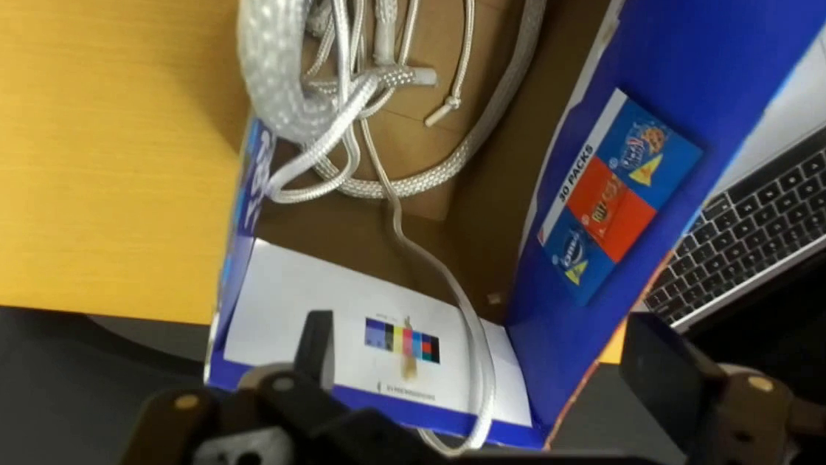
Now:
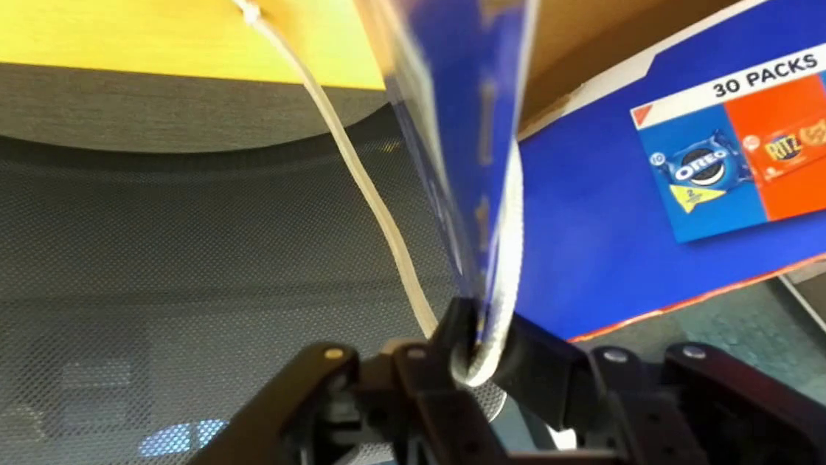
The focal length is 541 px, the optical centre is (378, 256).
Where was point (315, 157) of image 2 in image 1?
hidden
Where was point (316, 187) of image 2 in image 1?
hidden
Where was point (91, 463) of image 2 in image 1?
out of view
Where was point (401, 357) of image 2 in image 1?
on the gripper
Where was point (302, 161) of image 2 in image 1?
hidden
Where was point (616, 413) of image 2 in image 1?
on the gripper
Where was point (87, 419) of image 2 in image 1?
out of view
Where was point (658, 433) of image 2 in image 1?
on the gripper
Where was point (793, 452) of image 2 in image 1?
on the gripper
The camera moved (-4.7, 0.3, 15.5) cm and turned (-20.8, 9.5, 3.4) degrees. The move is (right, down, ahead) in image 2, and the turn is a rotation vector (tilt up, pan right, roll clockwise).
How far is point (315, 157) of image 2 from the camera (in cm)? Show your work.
In image 1: hidden, so can't triangulate
Depth by eye ≈ 47.1 cm
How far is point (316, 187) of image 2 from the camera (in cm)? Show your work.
In image 1: hidden, so can't triangulate
Depth by eye ≈ 45.2 cm
